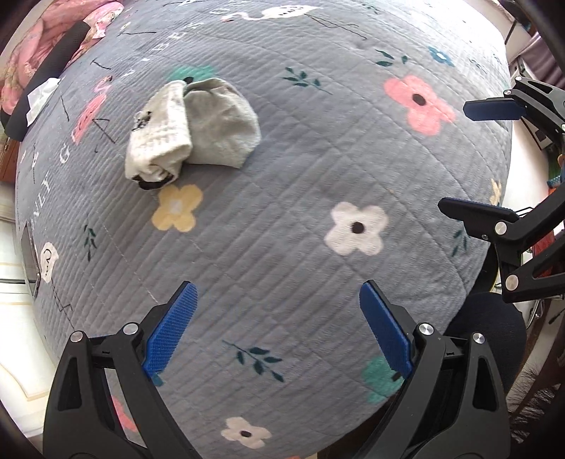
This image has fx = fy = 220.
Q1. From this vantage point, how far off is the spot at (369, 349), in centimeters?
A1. Roughly 15.4 centimeters.

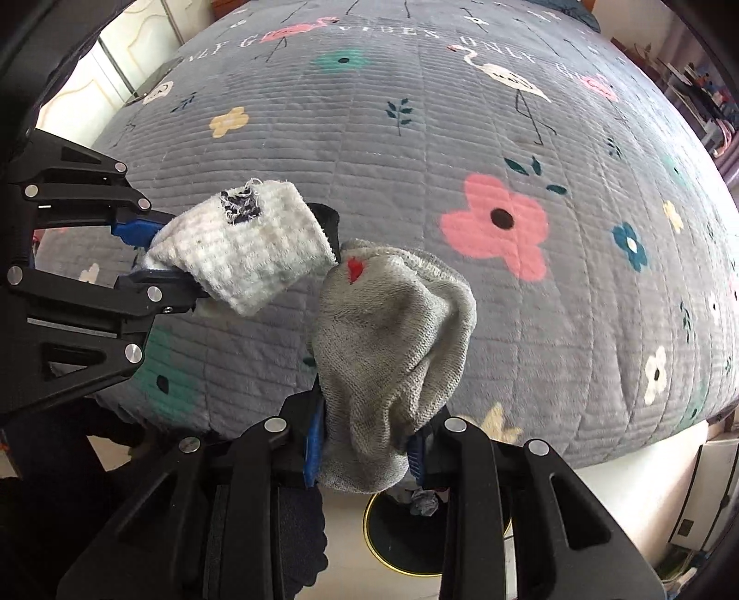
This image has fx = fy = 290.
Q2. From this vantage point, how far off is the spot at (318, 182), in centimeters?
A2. Roughly 21.0 centimeters.

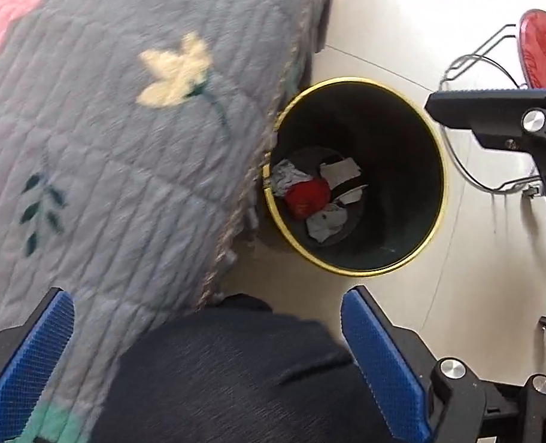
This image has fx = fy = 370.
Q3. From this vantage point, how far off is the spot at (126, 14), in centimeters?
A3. Roughly 18.3 centimeters.

